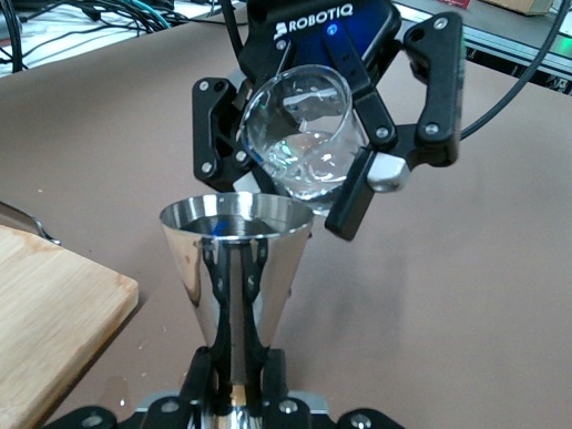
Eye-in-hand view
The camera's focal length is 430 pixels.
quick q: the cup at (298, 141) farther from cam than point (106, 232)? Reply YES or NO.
NO.
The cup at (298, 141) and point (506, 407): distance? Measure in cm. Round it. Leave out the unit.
22
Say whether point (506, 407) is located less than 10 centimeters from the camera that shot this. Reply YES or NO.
NO.
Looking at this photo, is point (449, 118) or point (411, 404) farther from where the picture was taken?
point (411, 404)
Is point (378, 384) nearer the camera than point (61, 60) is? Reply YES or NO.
YES.
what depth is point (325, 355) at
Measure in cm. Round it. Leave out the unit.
27
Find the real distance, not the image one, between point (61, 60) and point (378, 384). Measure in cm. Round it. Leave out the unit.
52
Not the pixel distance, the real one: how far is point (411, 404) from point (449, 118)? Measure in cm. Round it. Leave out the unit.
17
